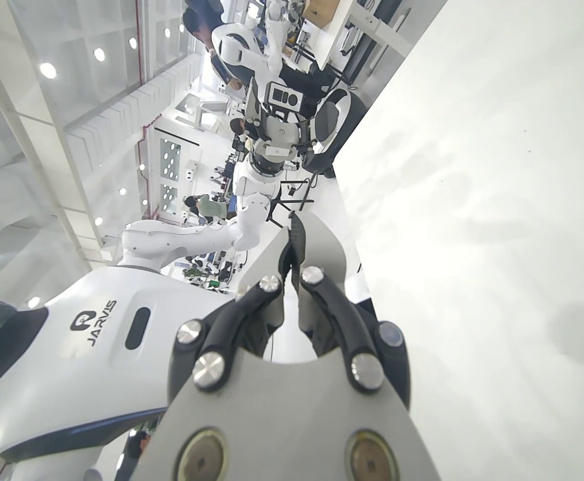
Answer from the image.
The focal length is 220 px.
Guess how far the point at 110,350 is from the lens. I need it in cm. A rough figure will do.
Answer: 33 cm
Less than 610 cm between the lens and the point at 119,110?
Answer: yes
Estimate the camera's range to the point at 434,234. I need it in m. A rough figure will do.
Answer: 0.30 m
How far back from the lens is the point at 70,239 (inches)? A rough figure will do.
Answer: 162 in
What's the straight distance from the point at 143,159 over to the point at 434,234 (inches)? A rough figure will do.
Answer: 280 in
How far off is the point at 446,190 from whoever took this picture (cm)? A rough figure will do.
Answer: 30 cm
